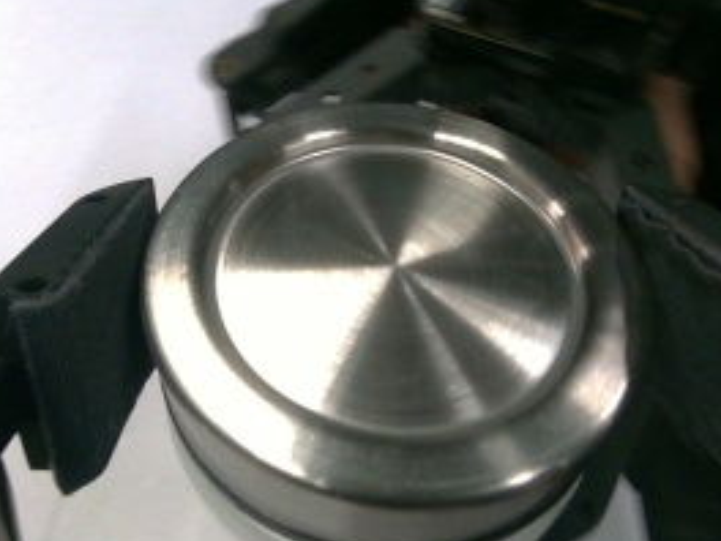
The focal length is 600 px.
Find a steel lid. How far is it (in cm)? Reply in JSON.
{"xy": [389, 312], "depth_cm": 8.2}
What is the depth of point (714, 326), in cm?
8.1
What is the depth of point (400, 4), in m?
0.131
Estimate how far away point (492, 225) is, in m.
0.090
